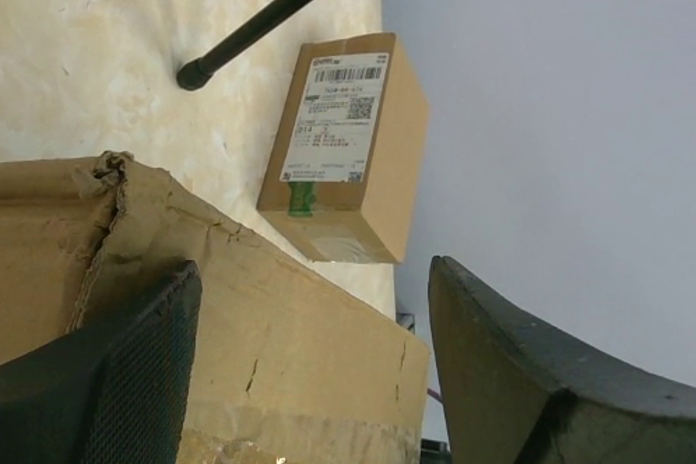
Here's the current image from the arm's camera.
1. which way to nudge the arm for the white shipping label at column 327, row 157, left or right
Right.
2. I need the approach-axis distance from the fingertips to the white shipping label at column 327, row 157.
26.8 centimetres.
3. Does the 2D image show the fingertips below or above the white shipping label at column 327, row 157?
Below.
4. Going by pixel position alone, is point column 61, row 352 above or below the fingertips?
Below.
